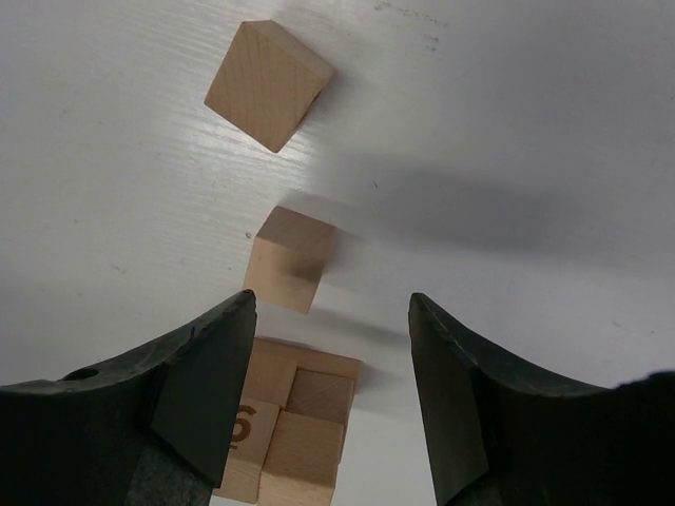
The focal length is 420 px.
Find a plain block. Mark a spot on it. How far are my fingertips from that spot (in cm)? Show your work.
Where the fingertips would meet: pixel (331, 302), depth ≈ 14.9 cm
Plain block: pixel (299, 477), depth ≈ 16.2 cm
Forward = object depth − fingertip depth = 16.2 − 14.9 = 1.3 cm
Right of the fingertips ≈ -1.3 cm
Down from the fingertips ≈ 7.1 cm
Distance = √(forward² + right² + down²) = √(1.3² + (-1.3)² + 7.1²) = 7.3 cm
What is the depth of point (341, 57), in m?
0.152
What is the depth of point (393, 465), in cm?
26.8
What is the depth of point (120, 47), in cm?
15.9
